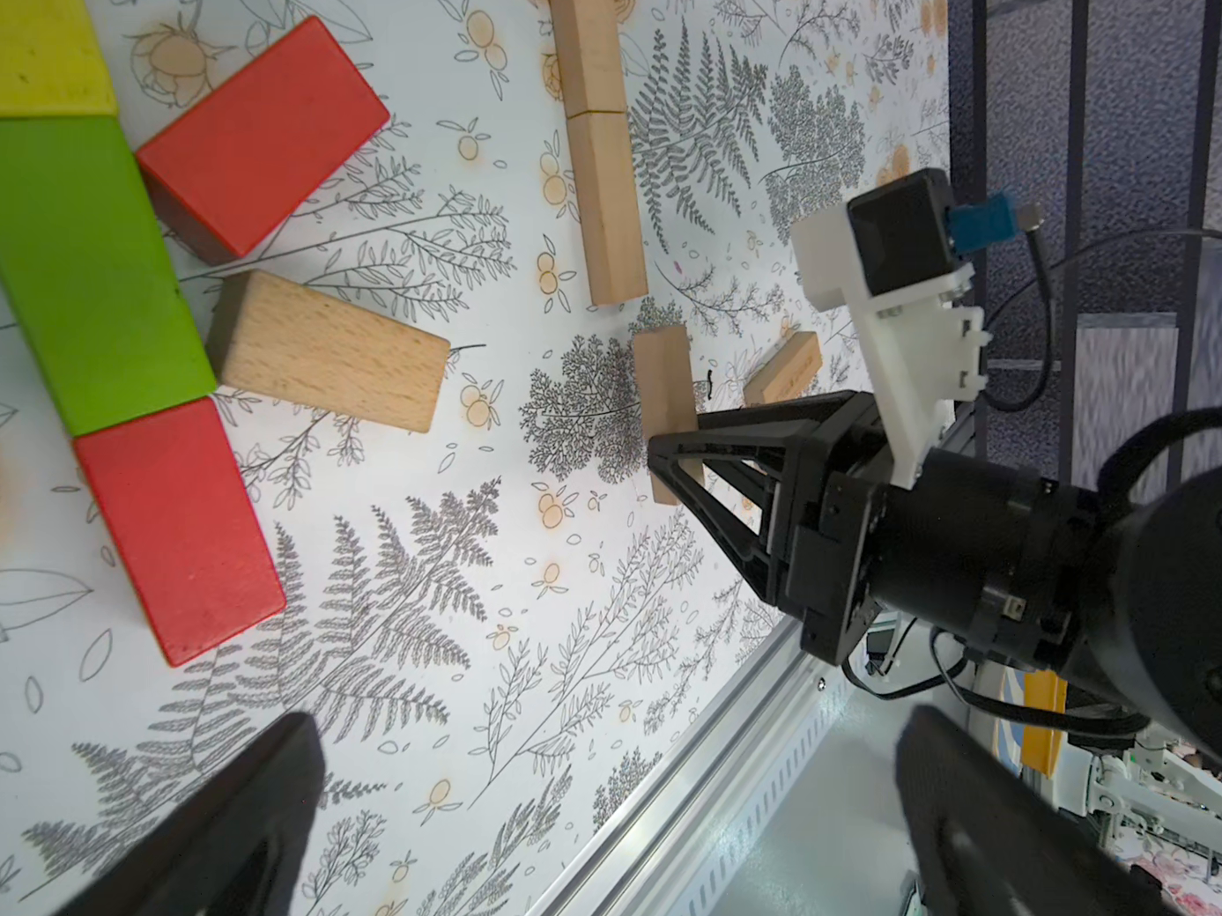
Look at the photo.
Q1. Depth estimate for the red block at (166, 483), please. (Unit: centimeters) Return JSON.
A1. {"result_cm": 14.0}

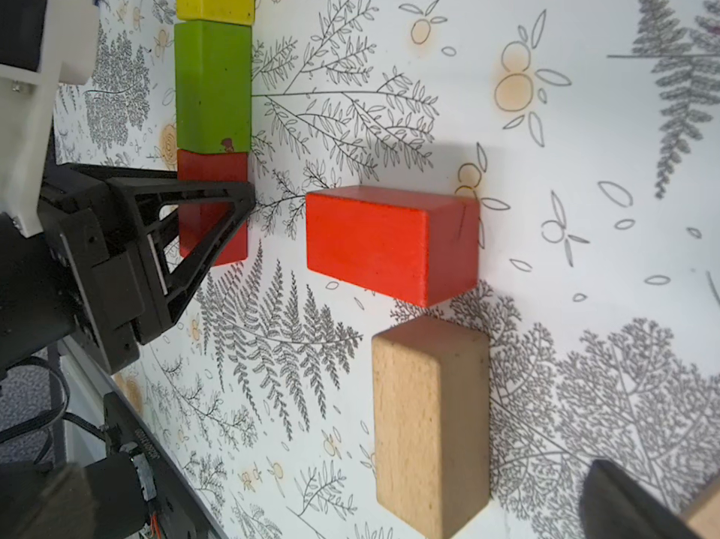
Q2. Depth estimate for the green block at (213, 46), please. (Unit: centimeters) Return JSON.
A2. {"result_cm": 24.8}

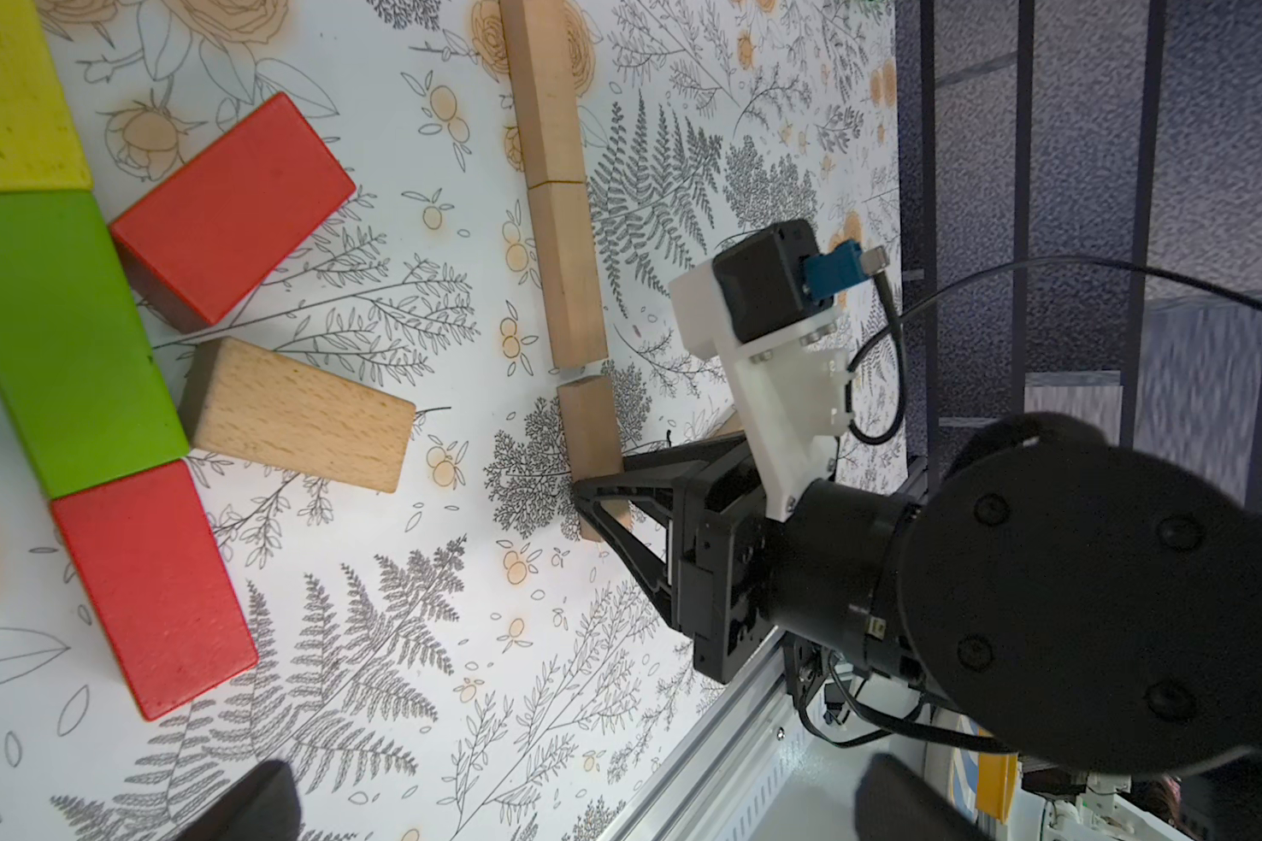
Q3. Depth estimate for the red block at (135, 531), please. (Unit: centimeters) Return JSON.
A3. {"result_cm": 14.0}

